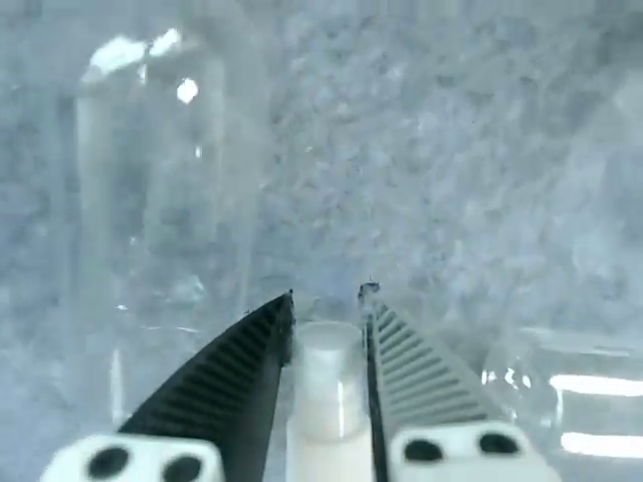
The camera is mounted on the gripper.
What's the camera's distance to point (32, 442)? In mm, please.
167 mm
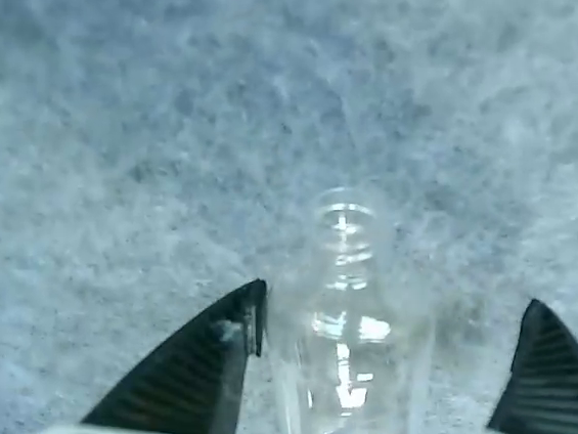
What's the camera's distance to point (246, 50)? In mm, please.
103 mm
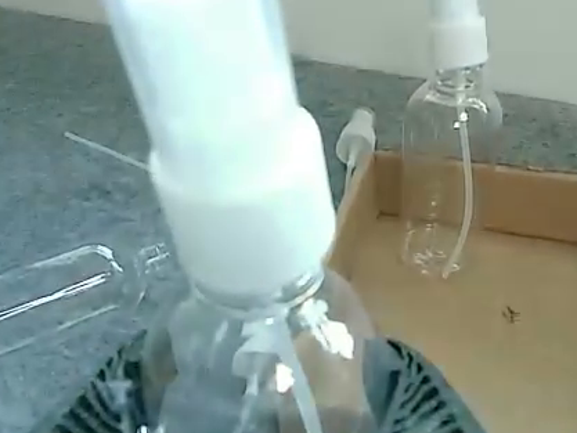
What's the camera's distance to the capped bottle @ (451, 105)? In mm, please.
256 mm
